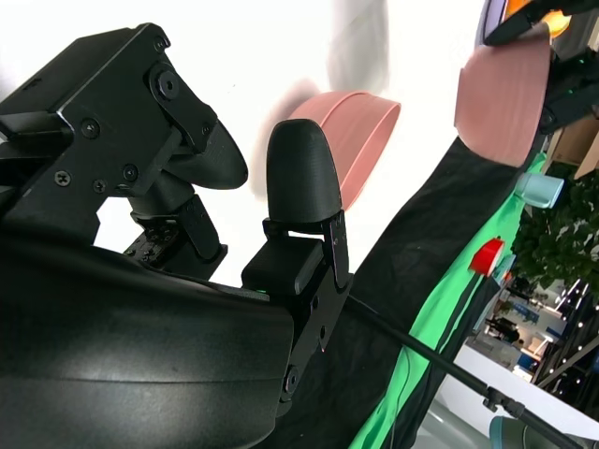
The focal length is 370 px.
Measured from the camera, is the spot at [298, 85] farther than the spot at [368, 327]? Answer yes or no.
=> No.
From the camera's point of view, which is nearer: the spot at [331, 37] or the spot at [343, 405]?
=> The spot at [331, 37].
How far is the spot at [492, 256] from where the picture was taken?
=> 0.846 m.
